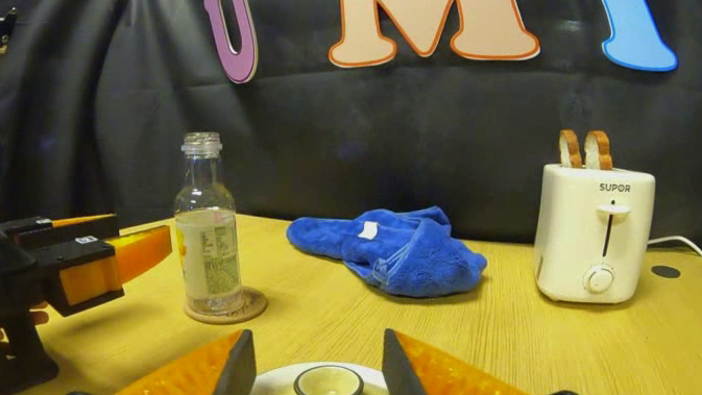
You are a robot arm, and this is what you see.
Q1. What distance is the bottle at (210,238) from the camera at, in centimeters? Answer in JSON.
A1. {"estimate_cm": 27.6}

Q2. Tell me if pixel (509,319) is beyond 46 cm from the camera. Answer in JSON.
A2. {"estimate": false}

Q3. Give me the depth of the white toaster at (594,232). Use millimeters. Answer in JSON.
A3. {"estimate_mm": 296}

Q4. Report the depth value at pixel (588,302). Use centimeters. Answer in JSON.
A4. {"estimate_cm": 32.0}

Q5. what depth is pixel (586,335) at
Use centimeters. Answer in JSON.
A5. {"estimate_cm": 25.2}

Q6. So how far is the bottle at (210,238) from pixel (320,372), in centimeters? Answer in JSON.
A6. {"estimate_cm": 17.6}

